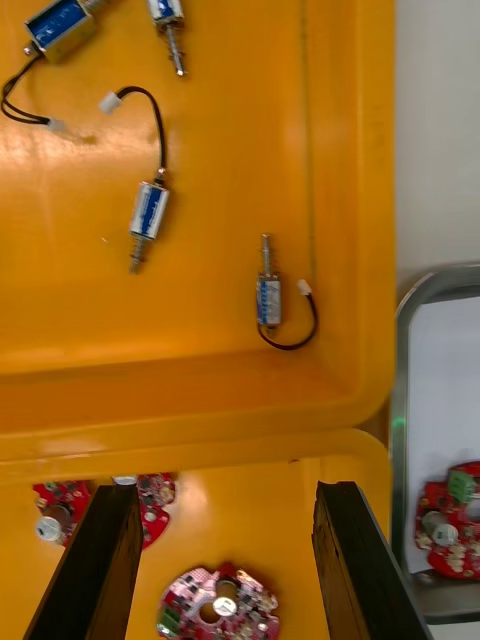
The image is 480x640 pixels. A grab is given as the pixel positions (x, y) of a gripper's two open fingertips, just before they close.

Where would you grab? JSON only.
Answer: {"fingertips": [[115, 219], [177, 239]]}

